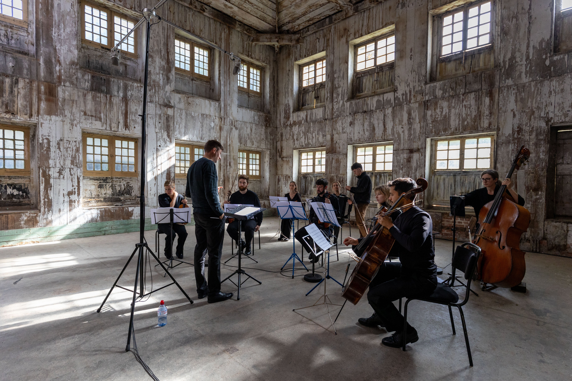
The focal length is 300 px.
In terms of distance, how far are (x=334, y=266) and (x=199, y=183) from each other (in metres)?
2.88

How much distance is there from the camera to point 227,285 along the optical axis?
13.4 feet

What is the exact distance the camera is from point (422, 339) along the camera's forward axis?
2746 millimetres

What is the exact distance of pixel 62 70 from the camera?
22.8ft

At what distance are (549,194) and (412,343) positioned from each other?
18.4 feet

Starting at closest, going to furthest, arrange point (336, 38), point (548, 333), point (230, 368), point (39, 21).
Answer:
point (230, 368)
point (548, 333)
point (39, 21)
point (336, 38)

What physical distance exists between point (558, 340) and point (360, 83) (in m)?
8.20

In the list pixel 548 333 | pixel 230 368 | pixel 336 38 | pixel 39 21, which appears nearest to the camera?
pixel 230 368

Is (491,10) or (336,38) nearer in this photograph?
(491,10)

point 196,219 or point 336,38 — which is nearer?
point 196,219

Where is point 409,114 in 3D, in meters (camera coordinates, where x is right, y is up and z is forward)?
(3.31, 2.03, 7.96)

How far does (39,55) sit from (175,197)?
4.82m

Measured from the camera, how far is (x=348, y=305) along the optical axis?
11.5ft

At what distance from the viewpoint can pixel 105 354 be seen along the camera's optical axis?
2.46 metres

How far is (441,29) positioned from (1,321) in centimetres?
996

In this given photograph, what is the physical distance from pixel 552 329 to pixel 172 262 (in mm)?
5118

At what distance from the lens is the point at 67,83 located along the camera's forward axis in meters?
7.04

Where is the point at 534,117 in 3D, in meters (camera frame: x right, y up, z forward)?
(5.17, 1.53, 6.18)

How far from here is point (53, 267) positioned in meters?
4.79

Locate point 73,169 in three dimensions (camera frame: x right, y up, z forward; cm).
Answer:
(-513, 50, 716)

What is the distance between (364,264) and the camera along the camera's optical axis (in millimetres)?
2588

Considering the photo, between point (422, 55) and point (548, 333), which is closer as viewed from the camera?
point (548, 333)

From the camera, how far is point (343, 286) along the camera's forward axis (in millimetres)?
3807
